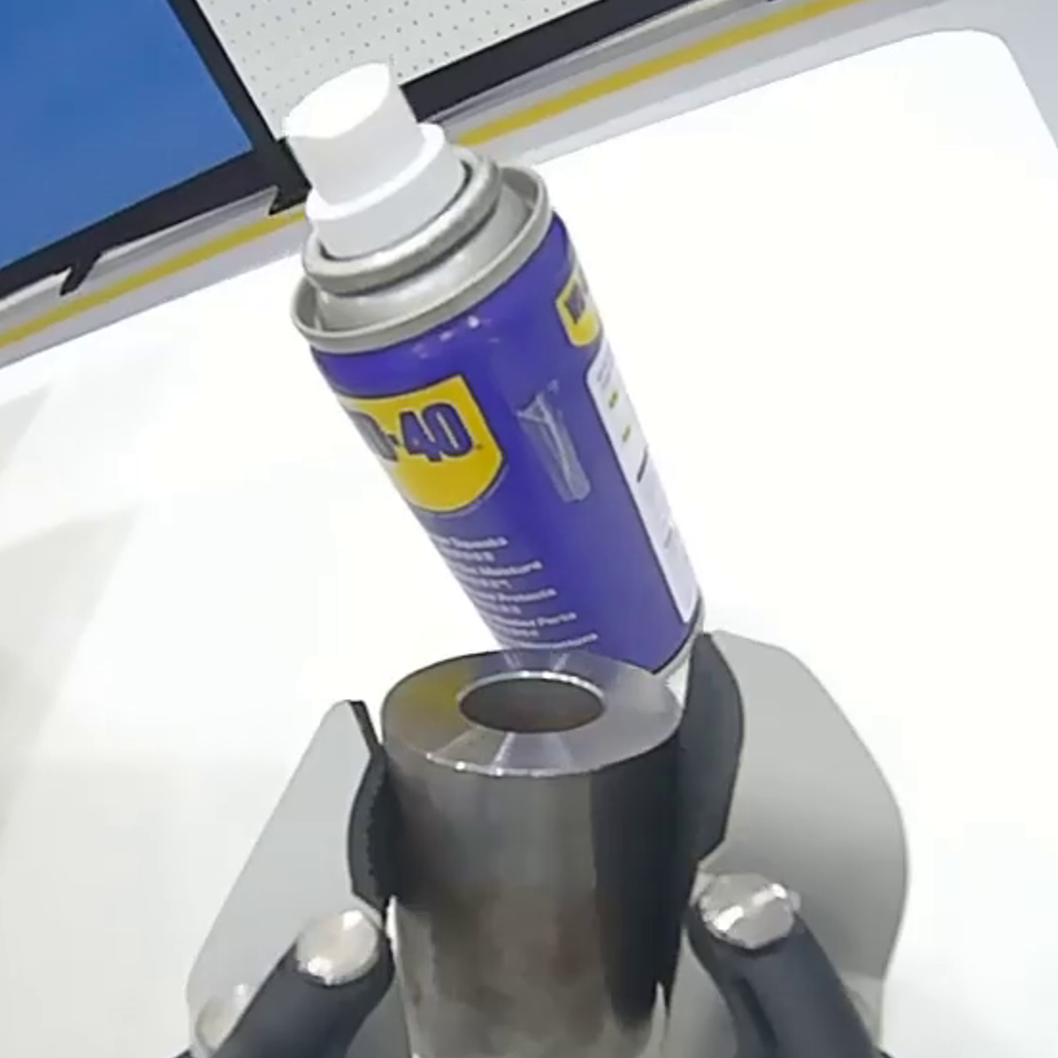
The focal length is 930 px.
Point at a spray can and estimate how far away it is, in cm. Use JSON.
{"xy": [447, 313], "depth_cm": 12.8}
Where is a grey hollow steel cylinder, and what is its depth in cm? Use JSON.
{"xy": [531, 771], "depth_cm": 9.3}
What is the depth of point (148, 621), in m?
0.273
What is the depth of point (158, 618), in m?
0.272
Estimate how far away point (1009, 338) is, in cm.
20.8
